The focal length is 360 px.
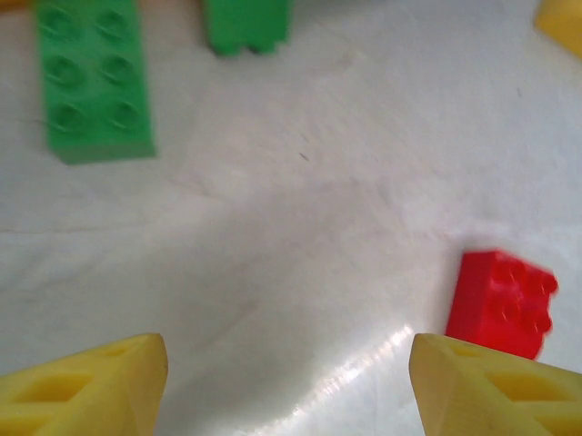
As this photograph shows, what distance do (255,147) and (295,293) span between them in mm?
61

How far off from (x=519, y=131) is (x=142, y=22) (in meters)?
0.186

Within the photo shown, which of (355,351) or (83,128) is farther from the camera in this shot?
(355,351)

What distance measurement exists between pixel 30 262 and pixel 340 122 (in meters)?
0.130

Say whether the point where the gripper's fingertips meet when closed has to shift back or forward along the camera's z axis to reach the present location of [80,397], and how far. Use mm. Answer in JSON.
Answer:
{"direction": "back", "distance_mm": 32}

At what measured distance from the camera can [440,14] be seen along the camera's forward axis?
18.2 centimetres

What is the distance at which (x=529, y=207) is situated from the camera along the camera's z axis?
17.7 cm

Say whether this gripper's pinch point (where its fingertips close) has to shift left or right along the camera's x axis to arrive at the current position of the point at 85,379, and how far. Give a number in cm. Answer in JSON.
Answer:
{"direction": "left", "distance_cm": 4.0}

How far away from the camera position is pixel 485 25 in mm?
188

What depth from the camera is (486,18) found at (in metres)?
0.189

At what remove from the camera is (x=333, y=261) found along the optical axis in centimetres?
14.6

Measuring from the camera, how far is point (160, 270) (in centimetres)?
12.9

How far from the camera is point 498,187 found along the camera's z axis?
174mm

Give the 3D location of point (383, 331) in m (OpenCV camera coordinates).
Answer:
(0.040, 0.046, 0.147)

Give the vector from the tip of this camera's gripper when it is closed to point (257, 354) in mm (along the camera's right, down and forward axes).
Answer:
(-11, 15, 40)

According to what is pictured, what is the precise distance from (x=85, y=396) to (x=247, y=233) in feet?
0.278

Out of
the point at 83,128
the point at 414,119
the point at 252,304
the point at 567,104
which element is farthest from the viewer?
the point at 567,104

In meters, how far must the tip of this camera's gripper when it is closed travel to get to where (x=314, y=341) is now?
0.049

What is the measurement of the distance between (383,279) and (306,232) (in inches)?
1.52

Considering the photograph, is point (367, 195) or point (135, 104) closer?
point (135, 104)

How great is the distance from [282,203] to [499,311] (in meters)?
0.097

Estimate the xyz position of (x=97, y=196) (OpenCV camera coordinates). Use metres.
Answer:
(-0.068, -0.008, 0.127)

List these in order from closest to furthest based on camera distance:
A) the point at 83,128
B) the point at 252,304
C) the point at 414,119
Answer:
1. the point at 83,128
2. the point at 252,304
3. the point at 414,119

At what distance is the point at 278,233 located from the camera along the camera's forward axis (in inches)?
5.60

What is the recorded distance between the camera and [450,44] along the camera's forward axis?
18.0cm

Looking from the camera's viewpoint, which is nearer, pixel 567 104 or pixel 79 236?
pixel 79 236

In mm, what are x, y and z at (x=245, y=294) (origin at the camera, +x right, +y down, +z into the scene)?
(-15, 29, 135)
